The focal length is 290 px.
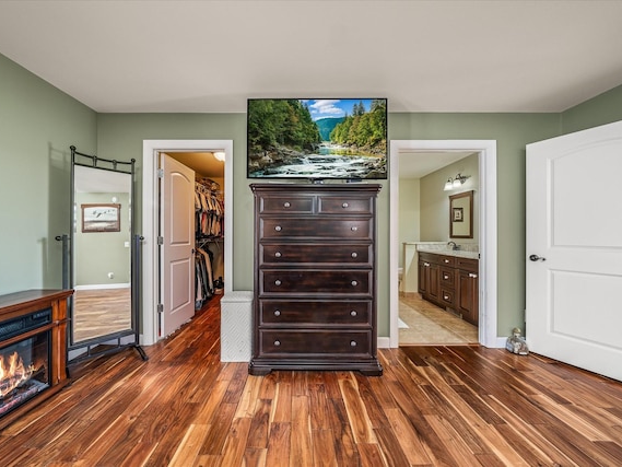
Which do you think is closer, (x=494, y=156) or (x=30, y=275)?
(x=30, y=275)

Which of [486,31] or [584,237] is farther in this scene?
[584,237]

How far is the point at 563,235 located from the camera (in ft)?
8.97

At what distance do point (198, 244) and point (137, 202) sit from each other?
1773mm

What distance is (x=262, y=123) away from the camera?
270 cm

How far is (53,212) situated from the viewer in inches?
94.5

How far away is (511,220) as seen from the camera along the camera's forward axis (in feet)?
10.2

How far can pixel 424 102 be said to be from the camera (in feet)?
9.28

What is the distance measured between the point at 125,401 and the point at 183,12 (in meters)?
2.49

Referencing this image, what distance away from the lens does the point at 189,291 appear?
3.83m

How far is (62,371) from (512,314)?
4.03m

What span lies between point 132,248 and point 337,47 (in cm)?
254

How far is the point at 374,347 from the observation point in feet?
8.01

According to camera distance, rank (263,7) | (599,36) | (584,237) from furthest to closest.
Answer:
(584,237) > (599,36) > (263,7)

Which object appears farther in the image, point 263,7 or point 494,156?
point 494,156

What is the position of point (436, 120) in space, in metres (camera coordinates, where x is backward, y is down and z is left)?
(-3.08, -1.16, -1.28)

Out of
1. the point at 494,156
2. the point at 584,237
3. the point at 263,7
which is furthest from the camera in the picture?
the point at 494,156

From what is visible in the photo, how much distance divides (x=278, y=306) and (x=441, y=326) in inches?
94.3

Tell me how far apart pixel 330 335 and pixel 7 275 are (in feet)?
7.97

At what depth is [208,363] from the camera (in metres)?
2.58

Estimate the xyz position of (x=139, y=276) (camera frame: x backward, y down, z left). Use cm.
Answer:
(-281, 42, 169)

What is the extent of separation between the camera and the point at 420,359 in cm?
278

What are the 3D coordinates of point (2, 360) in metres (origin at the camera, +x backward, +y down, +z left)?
(-1.73, 0.78, 1.90)
